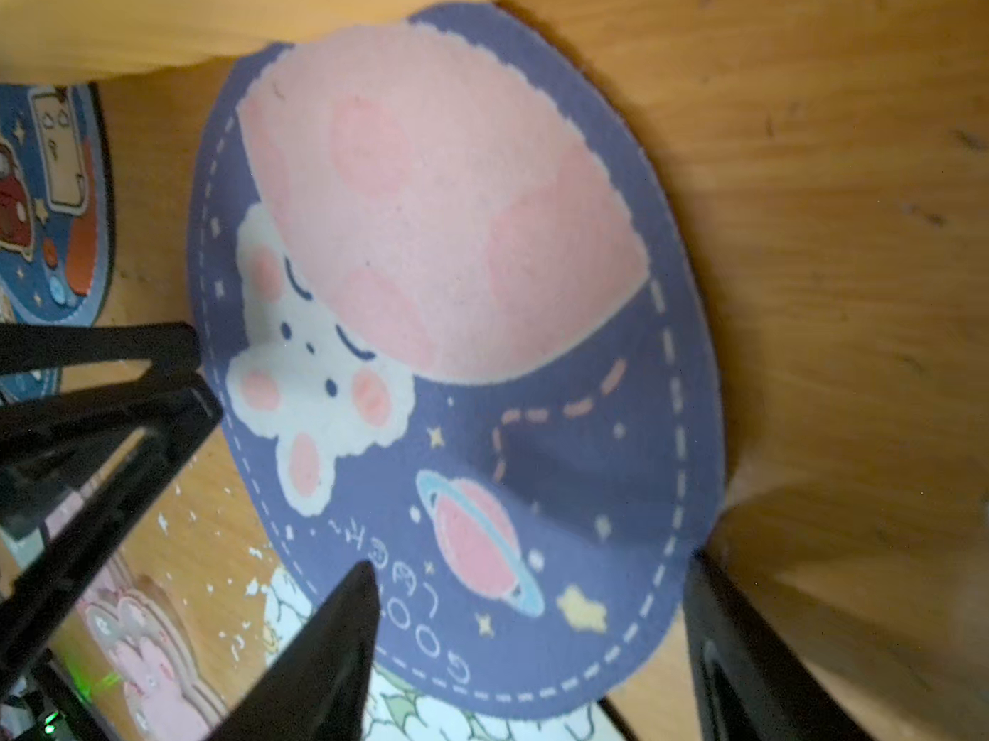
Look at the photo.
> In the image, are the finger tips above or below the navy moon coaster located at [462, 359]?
below
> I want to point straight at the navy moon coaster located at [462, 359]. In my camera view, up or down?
up
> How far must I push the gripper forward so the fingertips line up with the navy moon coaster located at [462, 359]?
0.033 metres
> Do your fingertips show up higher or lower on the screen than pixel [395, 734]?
higher
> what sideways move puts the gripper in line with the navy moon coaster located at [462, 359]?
left 0.013 metres
